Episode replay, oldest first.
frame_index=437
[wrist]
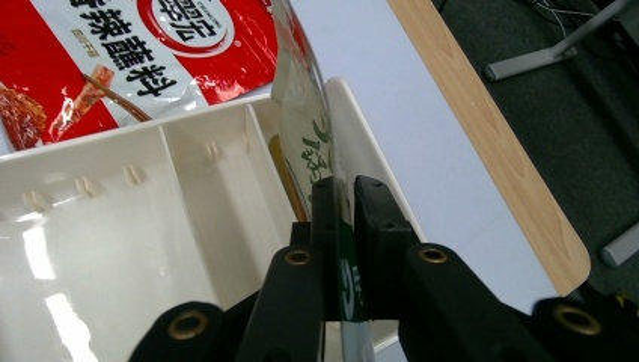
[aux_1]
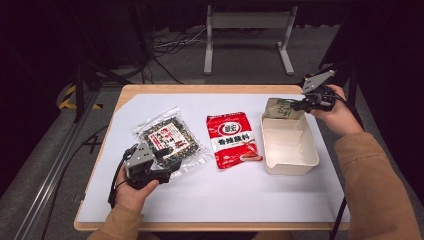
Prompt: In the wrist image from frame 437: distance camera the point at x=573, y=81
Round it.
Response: Around 140 centimeters.

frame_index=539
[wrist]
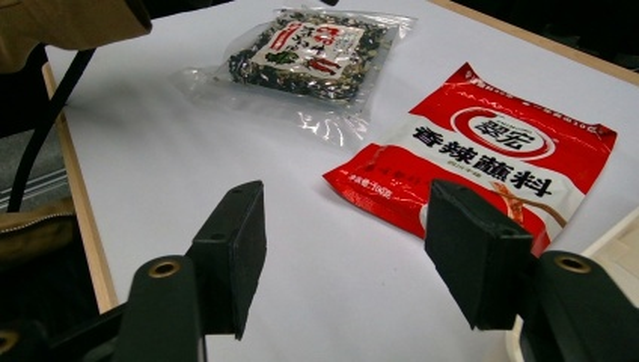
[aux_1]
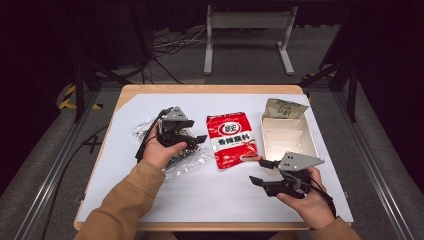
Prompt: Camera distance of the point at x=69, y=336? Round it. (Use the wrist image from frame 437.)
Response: Around 18 centimeters.

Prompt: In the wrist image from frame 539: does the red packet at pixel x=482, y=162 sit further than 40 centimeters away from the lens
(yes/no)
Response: No.

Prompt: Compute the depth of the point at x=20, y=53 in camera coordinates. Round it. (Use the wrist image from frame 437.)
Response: Around 20 centimeters.

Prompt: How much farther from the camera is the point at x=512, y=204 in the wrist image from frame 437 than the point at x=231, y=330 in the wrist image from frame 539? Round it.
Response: 23 centimeters.

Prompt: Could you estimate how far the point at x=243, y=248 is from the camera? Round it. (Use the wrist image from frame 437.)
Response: Around 21 centimeters.

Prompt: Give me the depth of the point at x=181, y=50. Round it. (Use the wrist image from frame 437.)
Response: Around 24 centimeters.

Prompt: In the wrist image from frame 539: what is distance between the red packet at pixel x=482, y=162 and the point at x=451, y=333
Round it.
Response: Around 14 centimeters.

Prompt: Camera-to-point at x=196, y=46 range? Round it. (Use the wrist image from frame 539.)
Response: Around 42 centimeters.

